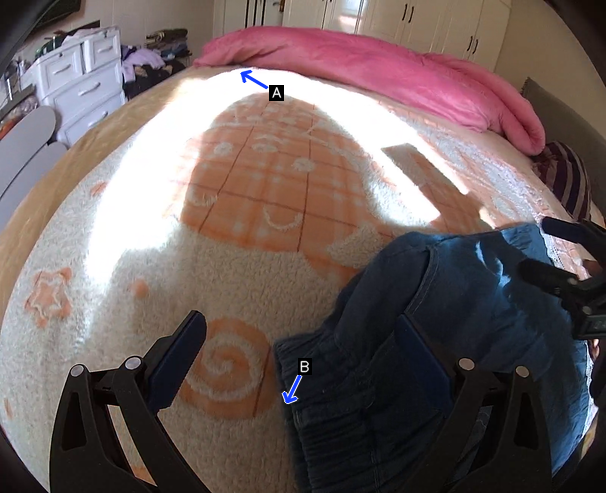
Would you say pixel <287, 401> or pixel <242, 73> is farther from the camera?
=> Out of pixel <287, 401> and pixel <242, 73>, the one further from the camera is pixel <242, 73>.
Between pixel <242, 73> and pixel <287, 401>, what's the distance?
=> Taking depth into account, pixel <242, 73> and pixel <287, 401> are 22.0 in apart.
